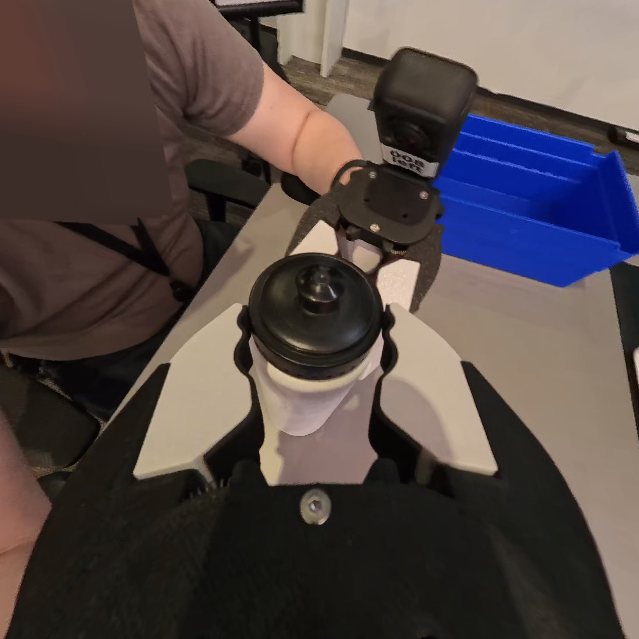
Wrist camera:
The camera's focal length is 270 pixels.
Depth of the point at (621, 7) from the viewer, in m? 1.646 m
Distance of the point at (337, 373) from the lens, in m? 0.125 m
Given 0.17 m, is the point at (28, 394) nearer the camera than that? no
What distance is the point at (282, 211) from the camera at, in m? 0.439 m
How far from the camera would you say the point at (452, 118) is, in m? 0.120 m
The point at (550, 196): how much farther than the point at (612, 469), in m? 0.175 m
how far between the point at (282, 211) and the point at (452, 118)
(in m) 0.352 m
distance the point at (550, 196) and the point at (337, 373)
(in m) 0.593 m
